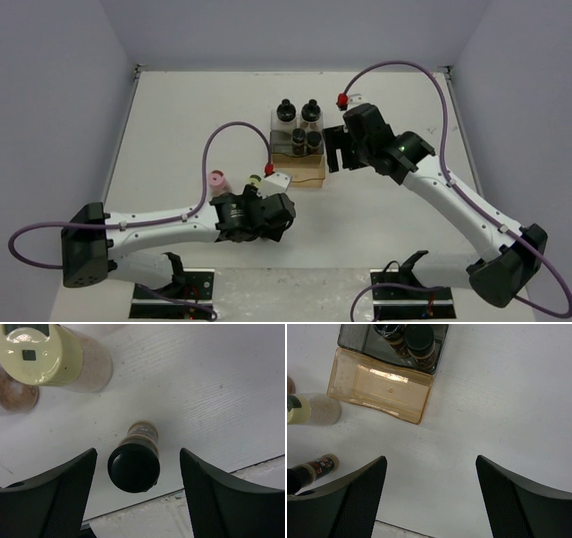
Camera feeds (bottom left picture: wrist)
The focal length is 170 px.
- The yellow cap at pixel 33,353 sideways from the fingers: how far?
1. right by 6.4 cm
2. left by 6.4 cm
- 2
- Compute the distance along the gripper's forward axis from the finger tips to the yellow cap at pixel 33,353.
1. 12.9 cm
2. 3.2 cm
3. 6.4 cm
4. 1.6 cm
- 2
